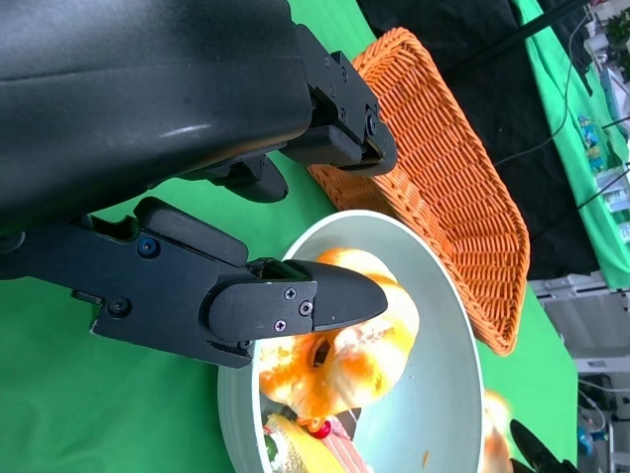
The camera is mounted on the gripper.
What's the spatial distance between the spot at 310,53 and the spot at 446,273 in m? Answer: 0.211 meters
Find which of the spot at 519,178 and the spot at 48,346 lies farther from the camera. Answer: the spot at 519,178
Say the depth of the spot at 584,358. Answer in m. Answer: 1.144 meters
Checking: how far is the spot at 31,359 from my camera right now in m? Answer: 0.192 meters
